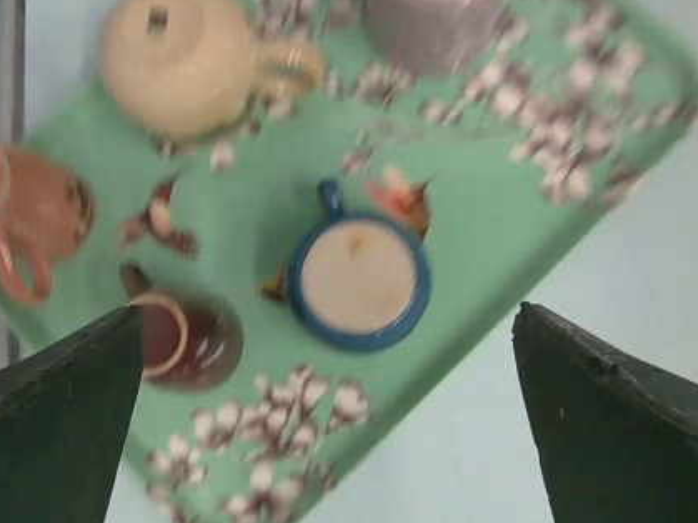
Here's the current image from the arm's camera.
Q1. Gripper needs to go left or right to reach the hummingbird @ (154, 222)? Return JSON.
A1. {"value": "left"}

Q2. In this wrist-cam shot, is the brown mug @ (17, 200) on the left or the right side of the fingers? Return JSON.
A2. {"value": "left"}

Q3. To get my fingers lined up with the green floral tray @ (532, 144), which way and how far do I move sideways? Use inches. Return JSON. Positive means right.
A3. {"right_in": 5.3}

Q4. Determine the left-right offset of the cream mug @ (184, 59) from the fingertips. Use inches. Return JSON. Count right as positive.
A4. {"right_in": -3.2}

Q5. Tell me the distance from the viewpoint to the cream mug @ (184, 59). Use inches. Return JSON.
A5. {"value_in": 14.2}

Q6. If the end effector travels 4 inches straight along where it's pointed, does it stop short of the green floral tray? Return JSON.
A6. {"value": true}

